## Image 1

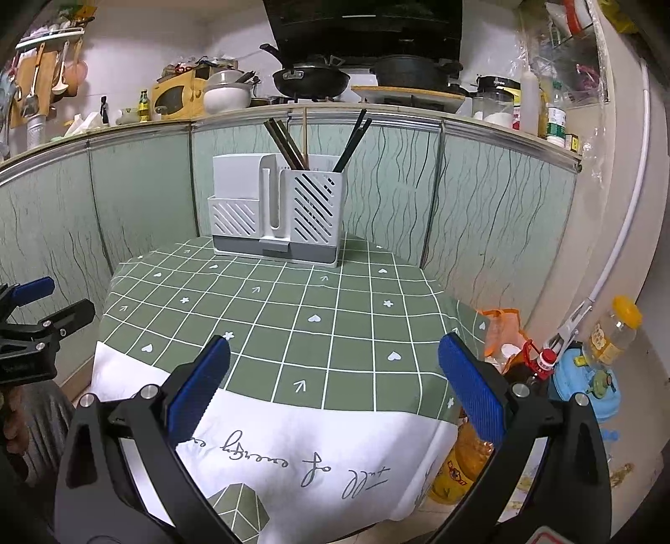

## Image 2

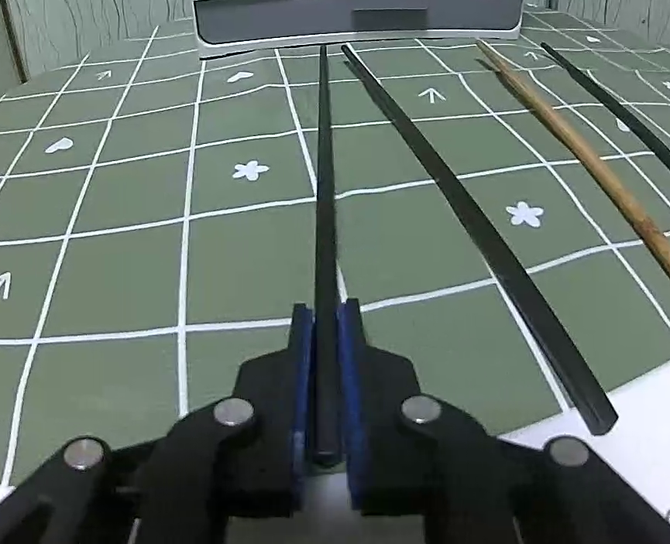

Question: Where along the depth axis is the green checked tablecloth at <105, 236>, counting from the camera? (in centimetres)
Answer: 16.0 centimeters.

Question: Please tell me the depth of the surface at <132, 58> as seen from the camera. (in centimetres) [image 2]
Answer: 30.1 centimeters.

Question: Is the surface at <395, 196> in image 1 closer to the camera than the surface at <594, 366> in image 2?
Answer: No.

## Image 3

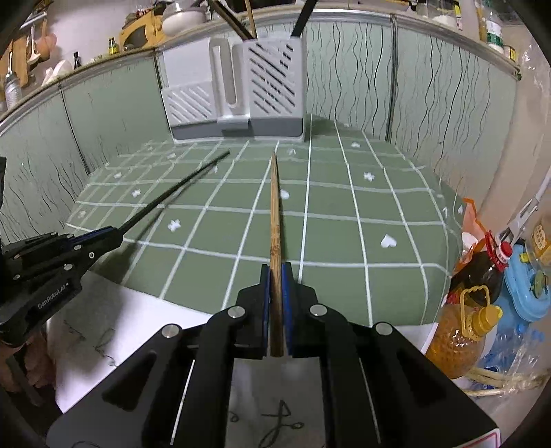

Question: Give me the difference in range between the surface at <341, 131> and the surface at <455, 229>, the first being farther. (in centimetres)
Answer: 16.9 centimeters.

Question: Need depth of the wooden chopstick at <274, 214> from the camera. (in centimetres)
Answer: 17.4 centimeters.

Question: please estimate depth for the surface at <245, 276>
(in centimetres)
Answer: 14.7 centimeters.

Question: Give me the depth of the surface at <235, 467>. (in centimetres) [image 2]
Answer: 6.8 centimeters.

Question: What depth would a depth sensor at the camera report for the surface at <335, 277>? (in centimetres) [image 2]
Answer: 14.5 centimeters.

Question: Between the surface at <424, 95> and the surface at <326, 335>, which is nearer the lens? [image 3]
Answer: The surface at <326, 335>.

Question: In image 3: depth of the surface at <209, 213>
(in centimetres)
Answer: 19.7 centimeters.

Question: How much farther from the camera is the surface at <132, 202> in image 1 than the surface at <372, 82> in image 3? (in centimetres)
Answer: 20.5 centimeters.

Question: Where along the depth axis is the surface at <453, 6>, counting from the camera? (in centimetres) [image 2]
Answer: 28.6 centimeters.

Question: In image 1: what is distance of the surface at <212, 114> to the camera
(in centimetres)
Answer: 75.0 centimeters.

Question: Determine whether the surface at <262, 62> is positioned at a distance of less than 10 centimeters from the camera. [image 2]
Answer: No.

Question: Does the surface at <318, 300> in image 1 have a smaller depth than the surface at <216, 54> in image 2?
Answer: No.

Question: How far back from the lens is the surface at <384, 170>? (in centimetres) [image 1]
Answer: 66.7 centimeters.

